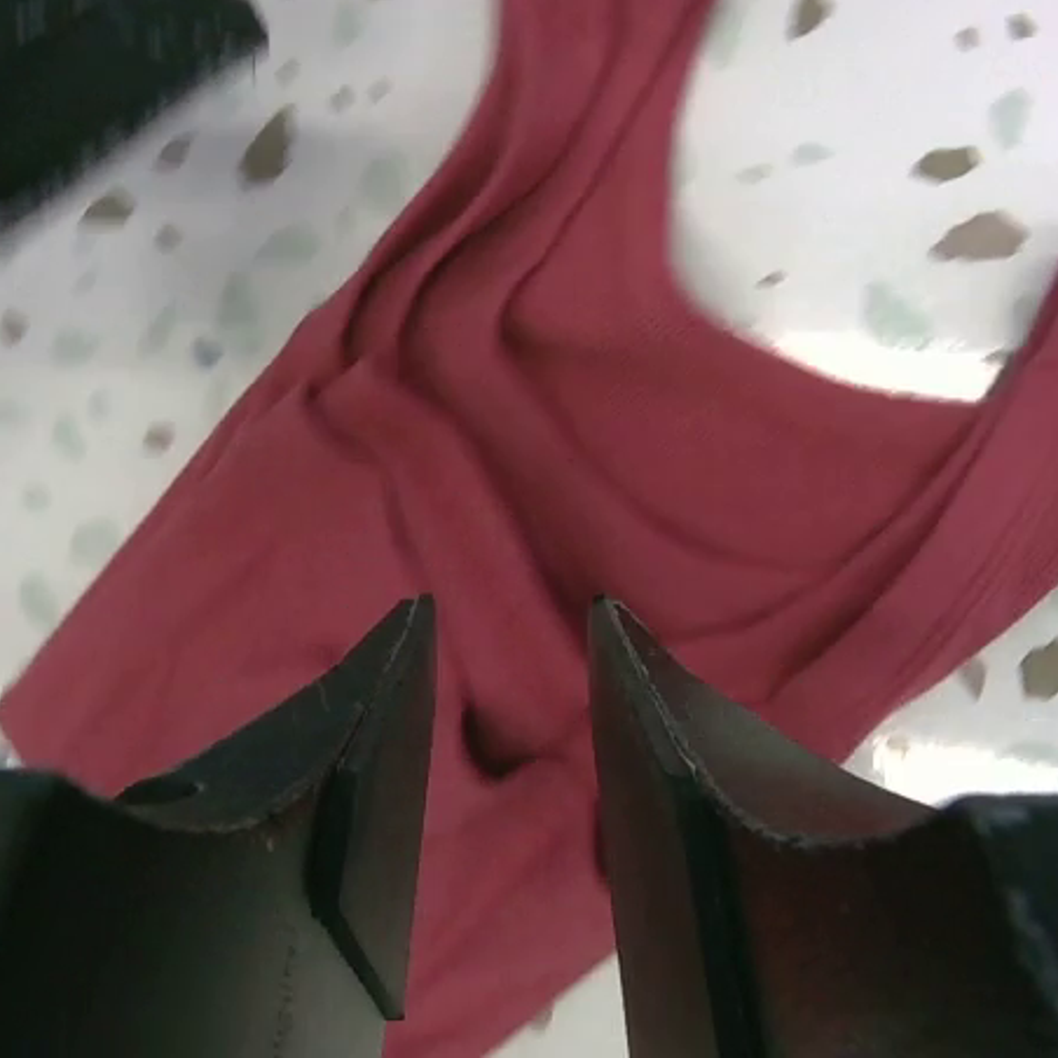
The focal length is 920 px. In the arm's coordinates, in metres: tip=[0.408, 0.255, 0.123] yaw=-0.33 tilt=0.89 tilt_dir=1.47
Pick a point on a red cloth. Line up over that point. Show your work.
Red cloth: at (511, 427)
Spot straight below the gripper: (616, 568)
Gap right in the picture ≈ -0.028 m
Gap up in the picture ≈ 0.038 m
Picture right, in the arm's axes = (cos(yaw), sin(yaw)) = (cos(-0.33), sin(-0.33)) = (0.946, -0.324)
Picture up, in the arm's axes = (-sin(yaw), cos(yaw)) = (0.324, 0.946)
Move = gap right × picture right + gap up × picture up = -0.028 × (0.946, -0.324) + 0.038 × (0.324, 0.946) = (-0.014, 0.045) m
New position = tip + move = (0.408, 0.255) + (-0.014, 0.045) = (0.394, 0.300) m
Distance to move = √((-0.014)² + 0.045²) = 0.047 m
Lined up already (within 0.02 m)? 0.047 ≥ 0.02, so no
